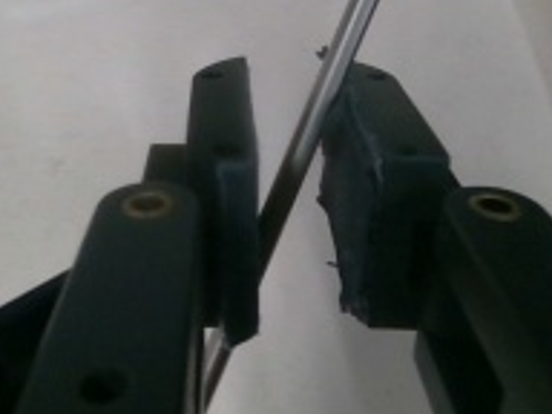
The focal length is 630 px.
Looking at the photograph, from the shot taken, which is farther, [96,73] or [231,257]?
[96,73]

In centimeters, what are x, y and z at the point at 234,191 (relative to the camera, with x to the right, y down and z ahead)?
(-0.6, -0.2, 8.8)

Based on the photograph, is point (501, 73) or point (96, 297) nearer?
point (96, 297)

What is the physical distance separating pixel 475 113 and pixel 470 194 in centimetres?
7.7

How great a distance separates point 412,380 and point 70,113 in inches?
4.28

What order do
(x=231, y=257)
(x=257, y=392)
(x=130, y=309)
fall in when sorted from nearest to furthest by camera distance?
(x=130, y=309) → (x=231, y=257) → (x=257, y=392)

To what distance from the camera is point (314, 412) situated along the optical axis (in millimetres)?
152

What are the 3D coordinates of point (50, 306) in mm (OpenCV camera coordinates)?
(-29, 12, 78)

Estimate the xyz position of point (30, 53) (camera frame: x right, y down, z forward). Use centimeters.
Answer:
(-6.6, -4.1, 16.3)

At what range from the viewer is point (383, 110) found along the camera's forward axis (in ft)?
0.333

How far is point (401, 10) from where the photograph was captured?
0.524ft

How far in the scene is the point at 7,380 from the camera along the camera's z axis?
6.8cm

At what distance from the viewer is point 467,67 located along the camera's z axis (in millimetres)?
158

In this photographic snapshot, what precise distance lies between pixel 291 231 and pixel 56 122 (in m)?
0.068

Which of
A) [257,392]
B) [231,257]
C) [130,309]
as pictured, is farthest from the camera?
[257,392]

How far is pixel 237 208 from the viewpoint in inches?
3.47

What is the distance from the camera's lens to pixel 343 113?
0.347ft

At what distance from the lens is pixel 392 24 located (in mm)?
160

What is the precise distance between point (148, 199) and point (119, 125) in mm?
82

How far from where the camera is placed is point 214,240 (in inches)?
3.53

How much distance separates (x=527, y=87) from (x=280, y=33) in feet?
0.208

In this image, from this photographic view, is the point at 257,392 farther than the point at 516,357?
Yes

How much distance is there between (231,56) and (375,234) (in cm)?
8.5
